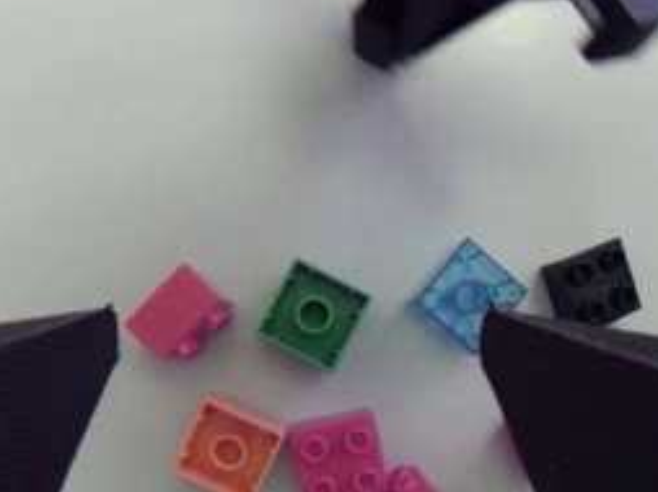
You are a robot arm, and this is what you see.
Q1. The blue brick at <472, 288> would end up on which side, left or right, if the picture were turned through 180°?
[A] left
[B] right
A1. [A]

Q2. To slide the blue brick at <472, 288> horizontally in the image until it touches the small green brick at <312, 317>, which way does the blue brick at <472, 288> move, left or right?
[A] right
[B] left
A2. [B]

